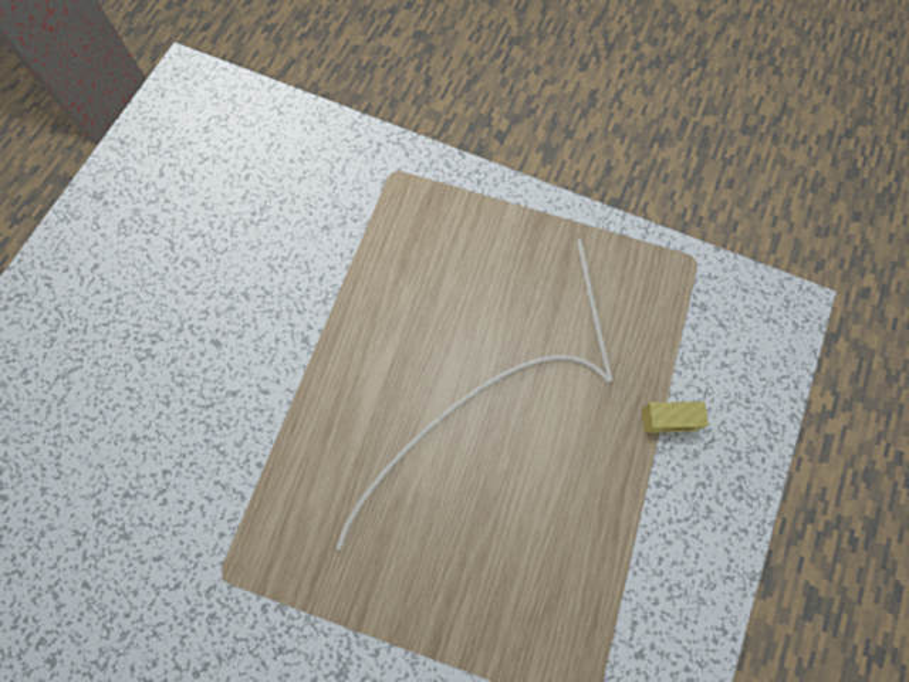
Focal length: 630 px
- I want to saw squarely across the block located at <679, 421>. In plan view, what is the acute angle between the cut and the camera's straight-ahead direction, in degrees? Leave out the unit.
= 1
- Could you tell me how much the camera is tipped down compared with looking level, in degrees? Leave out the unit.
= 71
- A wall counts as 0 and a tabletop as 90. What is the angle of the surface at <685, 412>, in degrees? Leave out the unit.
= 90
